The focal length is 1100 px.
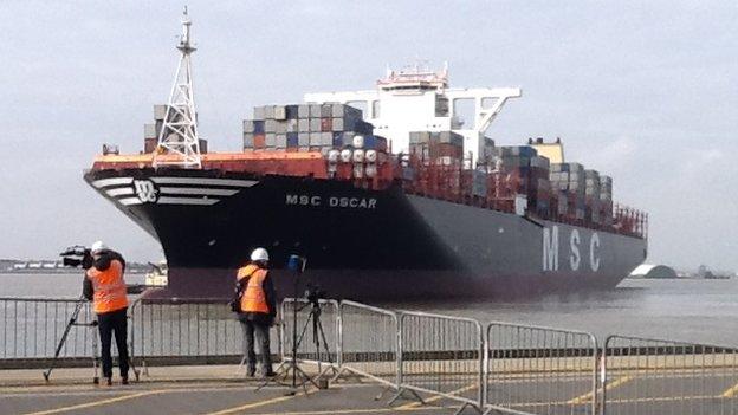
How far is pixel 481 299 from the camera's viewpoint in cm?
4722

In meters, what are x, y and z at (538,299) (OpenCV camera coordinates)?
(8.21, 4.46, 53.34)

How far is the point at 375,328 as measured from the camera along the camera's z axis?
474 inches

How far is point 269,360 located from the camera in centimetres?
1163

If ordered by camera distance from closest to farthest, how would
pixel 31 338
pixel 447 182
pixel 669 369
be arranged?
pixel 669 369 < pixel 31 338 < pixel 447 182

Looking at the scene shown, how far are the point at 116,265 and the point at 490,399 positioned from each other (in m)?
4.19

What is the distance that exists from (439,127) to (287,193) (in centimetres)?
1980

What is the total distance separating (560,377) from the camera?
10320mm

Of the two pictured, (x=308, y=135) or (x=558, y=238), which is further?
(x=558, y=238)

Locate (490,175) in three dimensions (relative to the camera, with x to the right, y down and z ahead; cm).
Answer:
(535, -141, 4862)

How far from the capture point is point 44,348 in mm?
19766

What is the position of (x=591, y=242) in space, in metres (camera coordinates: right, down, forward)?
(12.94, 2.06, 63.97)

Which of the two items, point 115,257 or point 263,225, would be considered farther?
point 263,225

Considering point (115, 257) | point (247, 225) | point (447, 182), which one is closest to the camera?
point (115, 257)

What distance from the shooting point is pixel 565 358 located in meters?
11.2

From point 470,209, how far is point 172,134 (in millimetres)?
12369

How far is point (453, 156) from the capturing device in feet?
153

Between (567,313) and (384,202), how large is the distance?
7865mm

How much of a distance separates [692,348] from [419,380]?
300cm

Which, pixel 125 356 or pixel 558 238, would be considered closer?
pixel 125 356

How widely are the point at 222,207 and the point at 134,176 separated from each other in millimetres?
3155

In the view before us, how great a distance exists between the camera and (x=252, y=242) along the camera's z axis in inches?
1462

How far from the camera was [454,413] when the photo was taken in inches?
368
